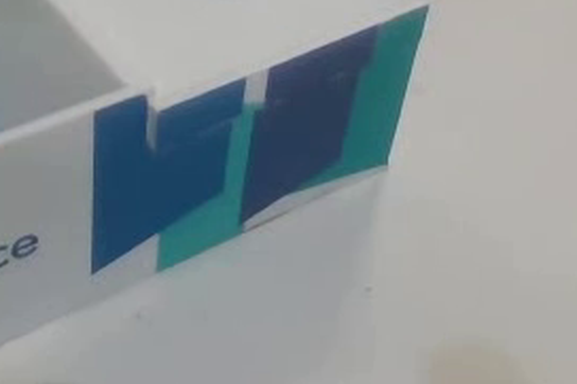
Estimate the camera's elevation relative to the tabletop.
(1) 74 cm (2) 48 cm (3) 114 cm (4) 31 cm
4

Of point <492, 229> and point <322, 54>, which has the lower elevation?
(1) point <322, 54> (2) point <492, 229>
2

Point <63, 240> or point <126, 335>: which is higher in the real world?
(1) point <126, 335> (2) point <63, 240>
2

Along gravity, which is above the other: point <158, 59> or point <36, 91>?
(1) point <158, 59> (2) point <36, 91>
1

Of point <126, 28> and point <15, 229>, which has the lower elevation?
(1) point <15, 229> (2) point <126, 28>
1

